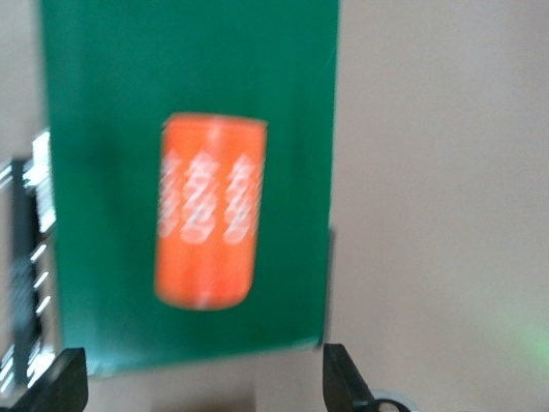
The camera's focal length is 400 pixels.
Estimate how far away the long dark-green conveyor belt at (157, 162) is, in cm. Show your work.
Physical size: about 14.4 cm
Opposite edges: (52, 162), (331, 162)
Size in the image = 331 - 52 = 279 px
Distance = focal length * physical size / size in the image = 400 * 14.4 / 279 = 20.6 cm
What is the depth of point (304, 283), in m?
0.235
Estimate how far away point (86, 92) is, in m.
0.188
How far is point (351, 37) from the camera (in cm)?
29.0
